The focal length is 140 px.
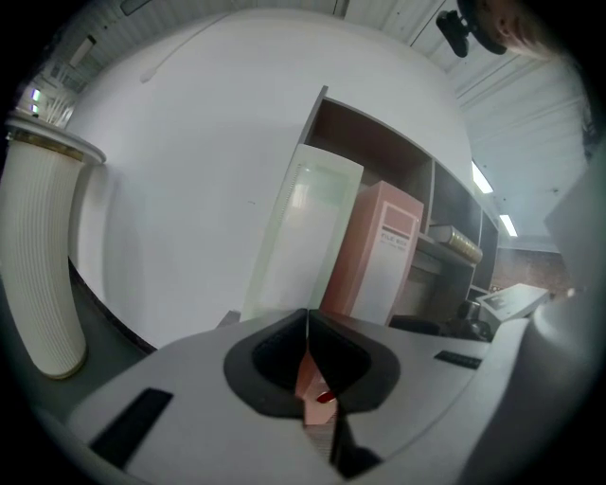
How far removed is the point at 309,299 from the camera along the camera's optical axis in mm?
106

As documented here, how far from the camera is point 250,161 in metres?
0.352

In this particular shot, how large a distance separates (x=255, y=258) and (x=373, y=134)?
1.421 feet

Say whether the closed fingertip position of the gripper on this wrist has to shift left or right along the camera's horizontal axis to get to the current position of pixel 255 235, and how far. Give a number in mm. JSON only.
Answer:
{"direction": "left", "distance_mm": 139}

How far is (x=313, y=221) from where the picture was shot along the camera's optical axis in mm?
102

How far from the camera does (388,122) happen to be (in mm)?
387

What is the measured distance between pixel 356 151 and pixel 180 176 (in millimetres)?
529

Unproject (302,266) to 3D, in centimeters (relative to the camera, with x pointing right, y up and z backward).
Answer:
(-0.2, -1.8, -10.1)

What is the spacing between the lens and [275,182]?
1.191 ft

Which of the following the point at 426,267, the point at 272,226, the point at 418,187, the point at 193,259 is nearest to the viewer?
the point at 272,226

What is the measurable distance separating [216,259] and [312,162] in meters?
0.372

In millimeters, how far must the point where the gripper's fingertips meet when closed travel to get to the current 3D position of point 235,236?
323

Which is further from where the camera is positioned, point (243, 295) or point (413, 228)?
point (243, 295)

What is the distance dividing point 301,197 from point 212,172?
0.390 metres

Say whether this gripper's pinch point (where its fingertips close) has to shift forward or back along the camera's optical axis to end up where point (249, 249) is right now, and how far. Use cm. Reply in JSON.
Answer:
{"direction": "forward", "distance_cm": 25.4}

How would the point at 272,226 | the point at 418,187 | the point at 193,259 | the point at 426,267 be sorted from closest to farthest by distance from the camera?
the point at 272,226
the point at 418,187
the point at 193,259
the point at 426,267

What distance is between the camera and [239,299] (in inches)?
14.41

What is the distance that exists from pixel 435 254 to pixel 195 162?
0.769m

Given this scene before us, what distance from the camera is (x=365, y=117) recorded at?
0.238 meters

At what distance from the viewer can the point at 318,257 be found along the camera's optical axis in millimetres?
102

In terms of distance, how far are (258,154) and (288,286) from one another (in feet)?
1.289

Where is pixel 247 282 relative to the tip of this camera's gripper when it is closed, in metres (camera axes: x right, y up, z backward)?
(-0.164, -0.058, -0.257)

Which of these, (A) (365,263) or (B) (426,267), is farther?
(B) (426,267)

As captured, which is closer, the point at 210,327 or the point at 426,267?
the point at 210,327

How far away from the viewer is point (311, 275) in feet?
0.332

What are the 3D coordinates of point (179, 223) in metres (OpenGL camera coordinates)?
(-0.366, 0.055, -0.337)

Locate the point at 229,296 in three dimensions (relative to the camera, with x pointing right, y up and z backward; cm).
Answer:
(-21.3, -15.6, -36.3)
